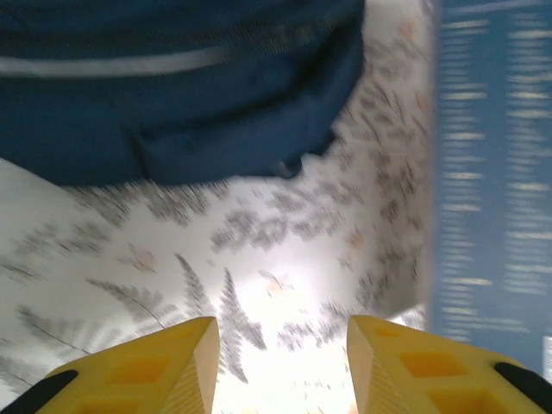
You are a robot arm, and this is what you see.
Input: Retreating from the backpack located at (173, 86): gripper down or up in the image?
Output: Down.
Input: hey, quick one: which side does the backpack located at (173, 86) need to scoot toward to be centred horizontally in the picture?
Output: Right.
Input: For moving the backpack located at (173, 86) to the blue book located at (492, 172), state the direction in the image: up or down.
Output: Down.
Input: Getting the blue book located at (492, 172) to the backpack located at (173, 86) means moving it which way on screen, right or left?
Output: Left.
